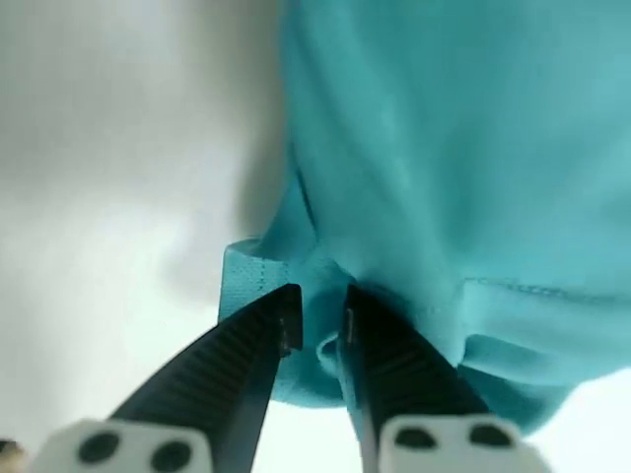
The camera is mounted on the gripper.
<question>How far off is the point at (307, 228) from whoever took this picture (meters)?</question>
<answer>It's about 0.140m away.</answer>
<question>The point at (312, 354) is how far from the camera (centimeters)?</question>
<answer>Maybe 14.5cm.</answer>
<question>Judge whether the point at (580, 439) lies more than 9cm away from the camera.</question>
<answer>Yes.</answer>
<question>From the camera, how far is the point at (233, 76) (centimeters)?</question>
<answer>It's 13.0cm away.</answer>
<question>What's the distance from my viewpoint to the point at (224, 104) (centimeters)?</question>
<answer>Roughly 13.4cm.</answer>
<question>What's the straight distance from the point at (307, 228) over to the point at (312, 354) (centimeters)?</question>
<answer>Roughly 4.1cm in a straight line.</answer>
